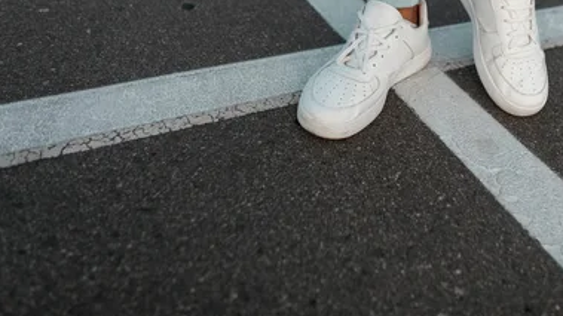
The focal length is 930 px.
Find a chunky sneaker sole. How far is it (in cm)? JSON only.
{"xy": [477, 48], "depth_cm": 148.7}
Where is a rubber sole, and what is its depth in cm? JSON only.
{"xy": [369, 112], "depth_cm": 136.2}
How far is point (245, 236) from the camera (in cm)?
117.8
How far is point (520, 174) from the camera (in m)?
1.322
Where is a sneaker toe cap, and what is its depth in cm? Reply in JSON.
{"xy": [336, 95], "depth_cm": 134.7}
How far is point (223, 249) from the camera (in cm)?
115.9
